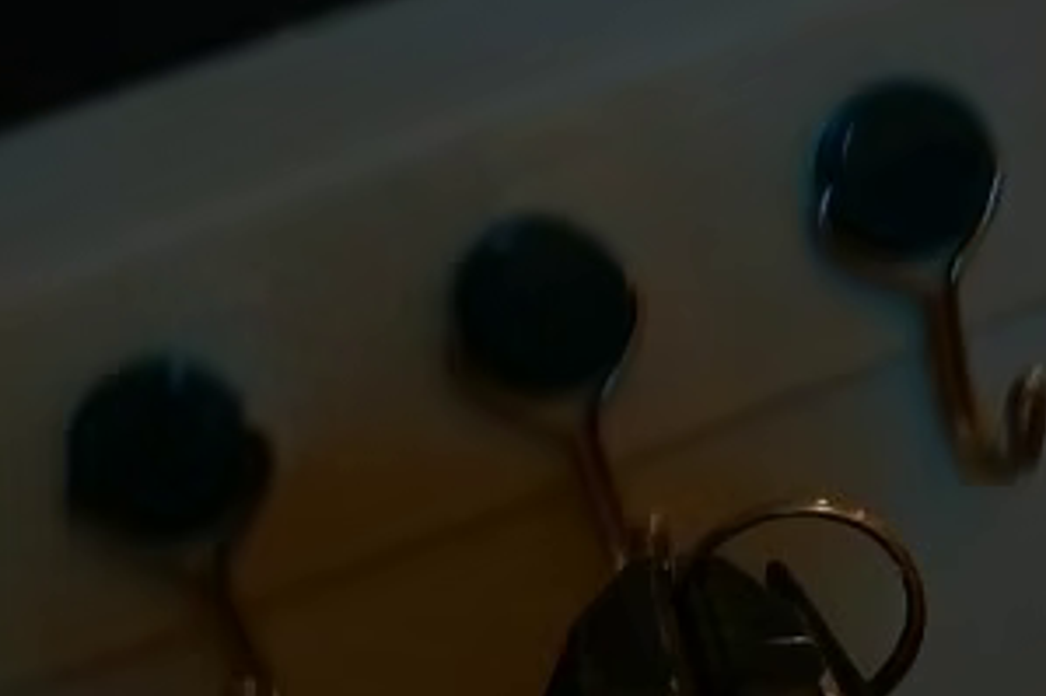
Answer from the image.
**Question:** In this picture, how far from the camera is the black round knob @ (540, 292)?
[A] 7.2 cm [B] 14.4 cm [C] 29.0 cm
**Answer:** B

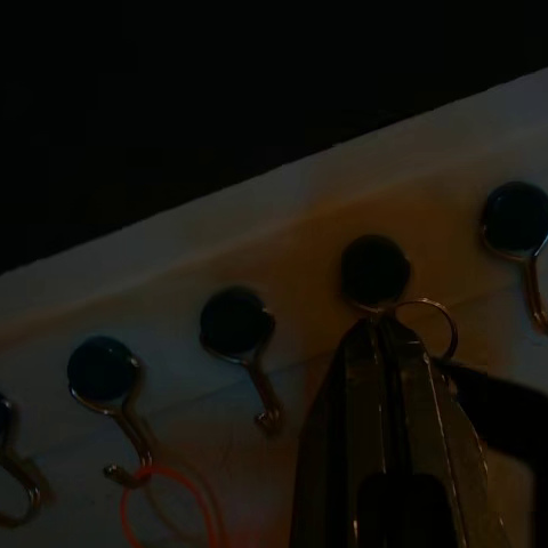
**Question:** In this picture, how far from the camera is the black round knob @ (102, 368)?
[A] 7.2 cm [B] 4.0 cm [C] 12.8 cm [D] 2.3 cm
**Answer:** C

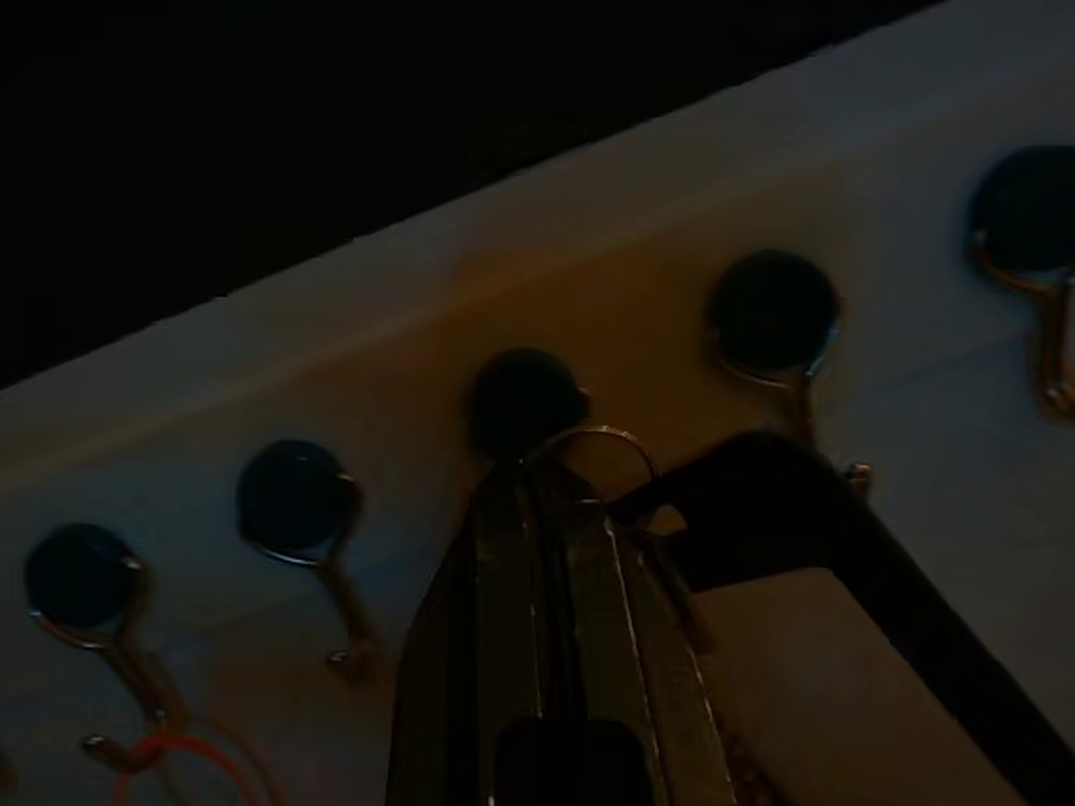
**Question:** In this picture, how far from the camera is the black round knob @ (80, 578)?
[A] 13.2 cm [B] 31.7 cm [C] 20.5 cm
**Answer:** A

